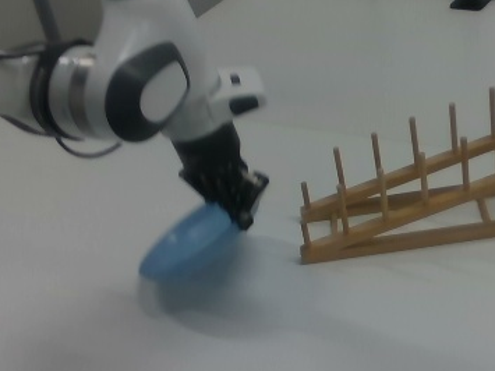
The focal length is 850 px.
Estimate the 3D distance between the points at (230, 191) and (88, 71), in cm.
26.7
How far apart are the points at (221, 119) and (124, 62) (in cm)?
15.4
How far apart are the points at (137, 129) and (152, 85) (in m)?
0.045
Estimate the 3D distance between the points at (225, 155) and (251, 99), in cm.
7.8
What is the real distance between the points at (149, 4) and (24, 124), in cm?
18.2
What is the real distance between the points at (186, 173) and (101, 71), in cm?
26.6
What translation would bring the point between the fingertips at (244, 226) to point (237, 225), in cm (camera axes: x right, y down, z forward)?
-0.8, -0.2, -1.1
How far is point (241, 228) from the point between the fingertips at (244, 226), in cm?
1.7
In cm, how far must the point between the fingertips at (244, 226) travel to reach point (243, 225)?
1.7
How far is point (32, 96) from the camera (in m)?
0.841
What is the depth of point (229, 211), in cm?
106.5
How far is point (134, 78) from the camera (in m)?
0.809
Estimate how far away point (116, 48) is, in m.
0.818
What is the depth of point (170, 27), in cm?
85.7
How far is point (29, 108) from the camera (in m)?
0.846
